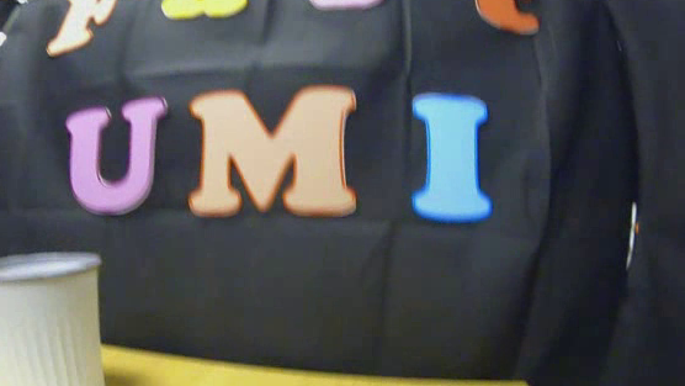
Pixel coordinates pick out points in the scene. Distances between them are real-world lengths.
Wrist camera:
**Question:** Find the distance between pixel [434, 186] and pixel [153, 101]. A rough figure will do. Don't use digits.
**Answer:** Fifty centimetres.

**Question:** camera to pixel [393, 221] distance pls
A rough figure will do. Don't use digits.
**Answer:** Sixty centimetres.

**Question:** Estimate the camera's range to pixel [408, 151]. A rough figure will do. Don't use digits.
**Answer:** Sixty centimetres.

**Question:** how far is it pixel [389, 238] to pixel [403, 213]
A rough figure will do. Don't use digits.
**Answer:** Five centimetres.

